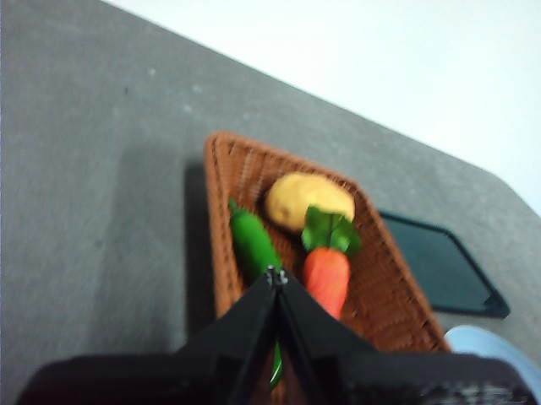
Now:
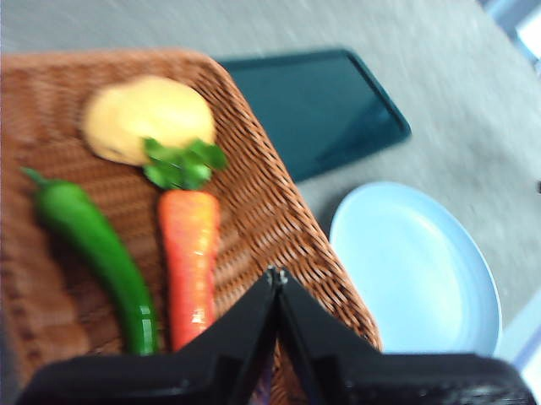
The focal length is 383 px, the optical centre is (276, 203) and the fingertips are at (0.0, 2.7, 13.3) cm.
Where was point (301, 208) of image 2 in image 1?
[420, 298]
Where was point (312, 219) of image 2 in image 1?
[429, 312]
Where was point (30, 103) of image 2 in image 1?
[238, 169]
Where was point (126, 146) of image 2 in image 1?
[296, 207]
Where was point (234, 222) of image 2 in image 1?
[355, 304]
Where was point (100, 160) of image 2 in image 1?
[268, 224]
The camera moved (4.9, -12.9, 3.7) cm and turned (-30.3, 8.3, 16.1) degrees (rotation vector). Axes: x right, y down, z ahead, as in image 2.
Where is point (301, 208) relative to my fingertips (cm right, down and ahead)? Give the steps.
Same point in image 1: (420, 298)
Lens distortion: small
Without the rotation = (420, 298) rotated by (30.3, -8.3, -16.1) degrees = (354, 57)
Disparity in y = 57 - 208 = -151 px
Pixels from centre = 57 - 203 = -146 px
Depth = (focal length * move down - pixels from centre * move ahead) / disparity = (383 * (-12.9) - (-146) * 3.7) / (-151) = (-4940.7 - (-540.2)) / (-151) = -4400.5 / (-151) = 29.1 cm
Right of the camera = (x - centre x) * depth / focal length = (301 - 276) * 29.1 / 383 = 1.9 cm
Down from the camera = (y - centre y) * depth / focal length = (208 - 203) * 29.1 / 383 = 0.4 cm
From the fingertips = (right, down, depth) - fingertips = (1.9, 0.4, 29.1) - (0.0, 2.7, 13.3) = (1.9, -2.3, 15.8) cm
Is that point where the fingertips would close? no
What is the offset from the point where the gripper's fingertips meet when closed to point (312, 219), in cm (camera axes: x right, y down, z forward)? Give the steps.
Same point in image 1: (429, 312)
Lens distortion: small
Without the rotation = (429, 312) rotated by (30.3, -8.3, -16.1) degrees = (364, 68)
Disparity in y = 68 - 219 = -151 px
Pixels from centre = 68 - 203 = -135 px
Depth = (focal length * move down - pixels from centre * move ahead) / disparity = (383 * (-12.9) - (-135) * 3.7) / (-151) = (-4940.7 - (-499.5)) / (-151) = -4441.2 / (-151) = 29.4 cm
Right of the camera = (x - centre x) * depth / focal length = (312 - 276) * 29.4 / 383 = 2.8 cm
Down from the camera = (y - centre y) * depth / focal length = (219 - 203) * 29.4 / 383 = 1.2 cm
From the fingertips = (right, down, depth) - fingertips = (2.8, 1.2, 29.4) - (0.0, 2.7, 13.3) = (2.8, -1.5, 16.1) cm
Is that point where the fingertips would close? no
